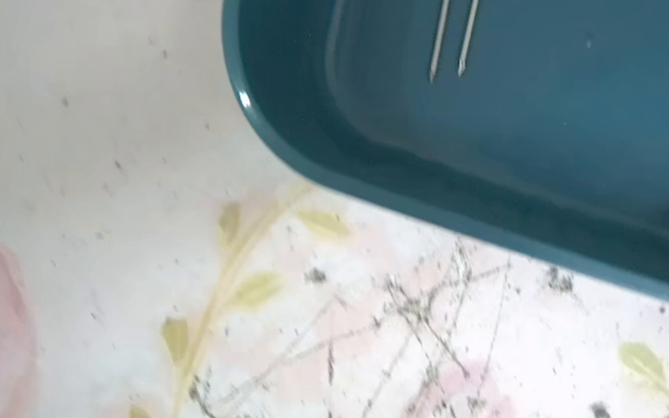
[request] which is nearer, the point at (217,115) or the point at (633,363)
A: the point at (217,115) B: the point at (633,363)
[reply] B
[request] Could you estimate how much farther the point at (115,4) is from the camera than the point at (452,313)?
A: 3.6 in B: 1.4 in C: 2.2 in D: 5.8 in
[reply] B
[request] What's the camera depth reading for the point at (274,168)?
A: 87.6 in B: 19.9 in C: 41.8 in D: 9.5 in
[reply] D
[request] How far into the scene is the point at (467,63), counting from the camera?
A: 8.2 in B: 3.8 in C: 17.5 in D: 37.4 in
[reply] A
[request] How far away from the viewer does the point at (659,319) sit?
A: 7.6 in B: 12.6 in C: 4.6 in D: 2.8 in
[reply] A
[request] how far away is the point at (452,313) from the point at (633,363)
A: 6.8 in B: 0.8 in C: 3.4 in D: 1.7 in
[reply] C
